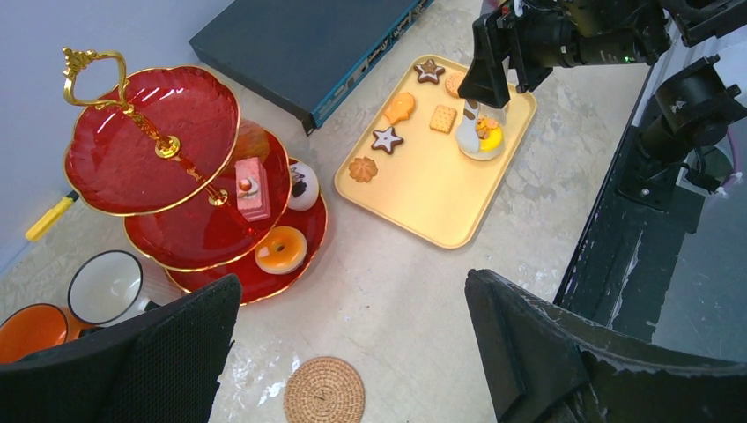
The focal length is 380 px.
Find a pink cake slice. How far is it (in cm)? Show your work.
Location: (253, 198)
Edges: (250, 159), (254, 220)
Size in pixels = √((254 - 250)² + (220 - 159)²) = 61 px
Actual size ≈ 7.0 cm
Depth = focal length × actual size / size in pixels = 380 × 7.0 / 61 = 43.6 cm
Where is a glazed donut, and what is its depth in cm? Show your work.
Location: (281, 248)
Edges: (264, 270), (301, 231)
Size in pixels = √((301 - 264)² + (270 - 231)²) = 54 px
Actual size ≈ 7.0 cm
Depth = focal length × actual size / size in pixels = 380 × 7.0 / 54 = 49.3 cm
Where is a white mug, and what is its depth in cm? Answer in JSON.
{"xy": [107, 299], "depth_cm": 45.1}
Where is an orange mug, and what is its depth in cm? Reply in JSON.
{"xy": [42, 326], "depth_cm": 45.3}
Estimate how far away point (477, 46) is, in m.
0.409
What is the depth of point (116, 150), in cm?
34.0
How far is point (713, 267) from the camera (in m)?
0.492
